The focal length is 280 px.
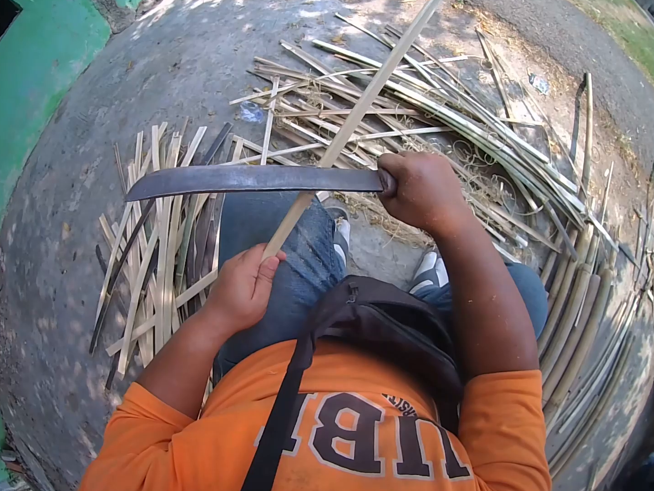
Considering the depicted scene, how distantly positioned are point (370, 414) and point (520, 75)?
1.33 m

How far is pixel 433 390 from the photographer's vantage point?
0.33m

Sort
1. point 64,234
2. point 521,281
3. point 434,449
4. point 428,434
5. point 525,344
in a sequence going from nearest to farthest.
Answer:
point 434,449, point 428,434, point 525,344, point 521,281, point 64,234

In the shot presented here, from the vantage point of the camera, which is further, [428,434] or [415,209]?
[415,209]

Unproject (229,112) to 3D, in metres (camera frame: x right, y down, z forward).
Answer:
(-0.317, -0.442, 0.811)

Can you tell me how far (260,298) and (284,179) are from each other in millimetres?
142

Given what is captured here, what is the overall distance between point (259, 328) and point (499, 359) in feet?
1.07

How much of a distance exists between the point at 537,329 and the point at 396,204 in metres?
0.30

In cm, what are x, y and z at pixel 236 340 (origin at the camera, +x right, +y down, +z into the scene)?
(-13.6, 14.7, 39.6)

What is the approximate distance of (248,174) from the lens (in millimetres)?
274

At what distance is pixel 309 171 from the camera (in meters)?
0.30

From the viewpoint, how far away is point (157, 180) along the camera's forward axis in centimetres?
23.5

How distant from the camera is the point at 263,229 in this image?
366 mm

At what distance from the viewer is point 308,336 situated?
0.27 m

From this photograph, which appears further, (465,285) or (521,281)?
(521,281)

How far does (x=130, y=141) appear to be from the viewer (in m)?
0.79

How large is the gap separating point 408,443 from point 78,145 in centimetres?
143.3

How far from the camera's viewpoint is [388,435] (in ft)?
0.76

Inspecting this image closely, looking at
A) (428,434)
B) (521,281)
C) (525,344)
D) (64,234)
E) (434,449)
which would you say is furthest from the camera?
(64,234)

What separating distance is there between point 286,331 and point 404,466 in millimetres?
246

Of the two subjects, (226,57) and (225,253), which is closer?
(225,253)

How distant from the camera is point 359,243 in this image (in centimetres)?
77.8

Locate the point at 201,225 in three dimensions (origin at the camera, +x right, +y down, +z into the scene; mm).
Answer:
(-366, -58, 759)
